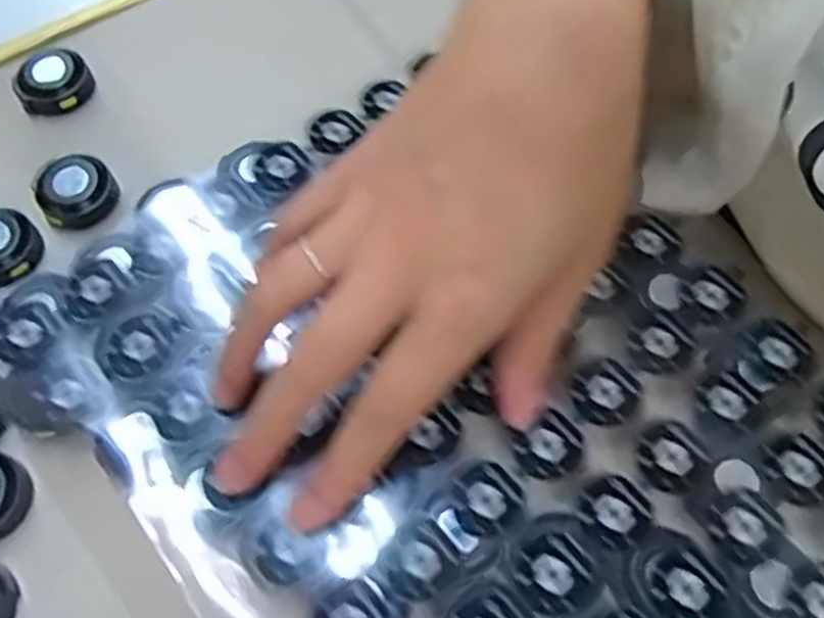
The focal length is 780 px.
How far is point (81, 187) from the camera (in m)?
0.30
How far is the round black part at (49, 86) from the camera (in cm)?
32.9
